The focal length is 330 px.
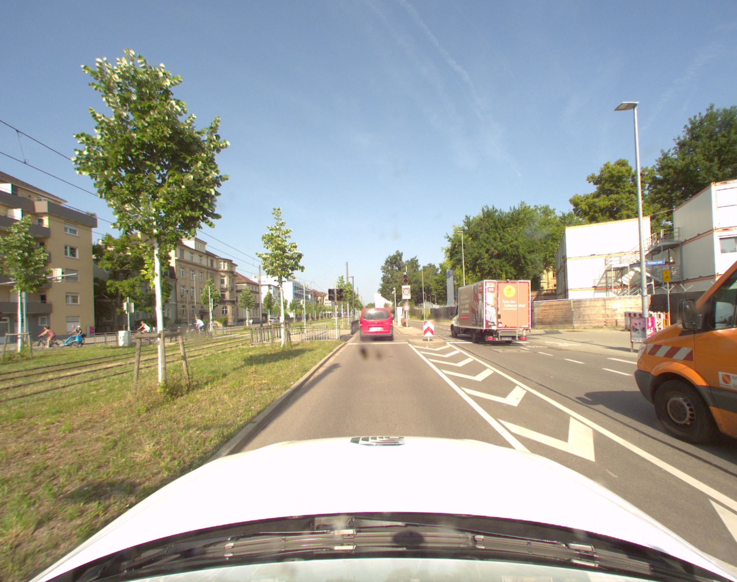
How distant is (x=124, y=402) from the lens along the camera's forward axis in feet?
18.7

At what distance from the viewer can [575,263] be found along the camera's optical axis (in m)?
29.6

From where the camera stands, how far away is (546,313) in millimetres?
24286

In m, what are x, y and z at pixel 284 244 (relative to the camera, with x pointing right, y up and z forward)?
(-3.72, 1.99, 14.87)

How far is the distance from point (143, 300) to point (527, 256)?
53.4m

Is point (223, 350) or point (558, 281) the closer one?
point (223, 350)

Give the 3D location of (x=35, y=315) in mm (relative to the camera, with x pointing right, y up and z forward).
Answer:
(-36481, -2724, 36644)

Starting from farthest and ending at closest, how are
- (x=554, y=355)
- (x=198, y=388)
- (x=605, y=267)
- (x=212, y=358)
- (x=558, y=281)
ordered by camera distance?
1. (x=558, y=281)
2. (x=605, y=267)
3. (x=212, y=358)
4. (x=554, y=355)
5. (x=198, y=388)

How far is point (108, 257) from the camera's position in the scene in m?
44.6

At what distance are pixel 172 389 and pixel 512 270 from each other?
4346cm

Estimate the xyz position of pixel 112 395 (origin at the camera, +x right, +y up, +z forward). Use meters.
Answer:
(-5.39, -2.19, 6.91)

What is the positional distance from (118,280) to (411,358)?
55.3 m

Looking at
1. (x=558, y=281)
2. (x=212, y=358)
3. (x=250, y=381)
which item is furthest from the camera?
(x=558, y=281)

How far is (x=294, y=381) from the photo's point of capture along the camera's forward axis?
22.7 feet

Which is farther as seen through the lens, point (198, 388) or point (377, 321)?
point (377, 321)

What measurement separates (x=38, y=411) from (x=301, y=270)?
34.4 ft

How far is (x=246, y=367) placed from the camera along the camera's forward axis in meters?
9.05

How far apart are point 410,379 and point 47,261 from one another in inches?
729

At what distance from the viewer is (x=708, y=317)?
3295 mm

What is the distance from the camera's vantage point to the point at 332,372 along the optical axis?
844 cm

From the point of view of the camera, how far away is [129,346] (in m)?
21.2

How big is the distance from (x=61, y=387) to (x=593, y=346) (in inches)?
708

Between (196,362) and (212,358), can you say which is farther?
(212,358)
